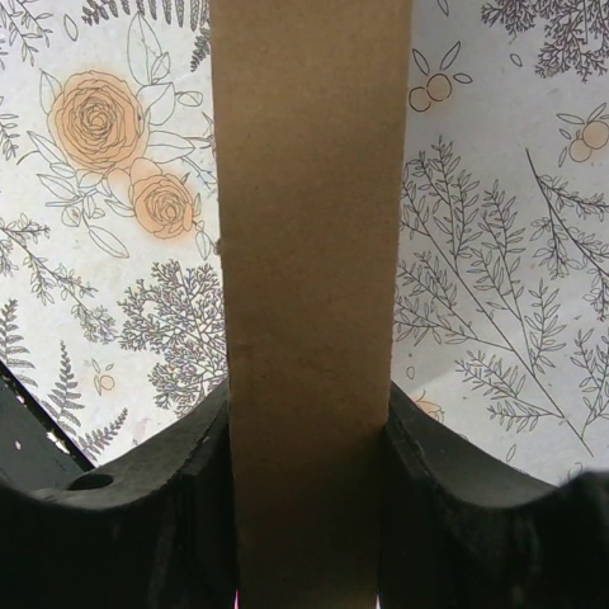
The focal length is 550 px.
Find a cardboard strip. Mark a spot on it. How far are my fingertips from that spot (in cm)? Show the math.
Where the fingertips would meet: pixel (308, 378), depth ≈ 14.9 cm
Cardboard strip: pixel (311, 56), depth ≈ 8.0 cm
Forward = object depth − fingertip depth = 8.0 − 14.9 = -6.9 cm
Right of the fingertips ≈ 0.1 cm
Down from the fingertips ≈ -5.5 cm
Total distance = √(forward² + right² + down²) = √((-6.9)² + 0.1² + (-5.5)²) = 8.8 cm
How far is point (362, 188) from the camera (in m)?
0.09
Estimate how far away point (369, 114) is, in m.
0.08
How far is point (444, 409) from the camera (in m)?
0.24
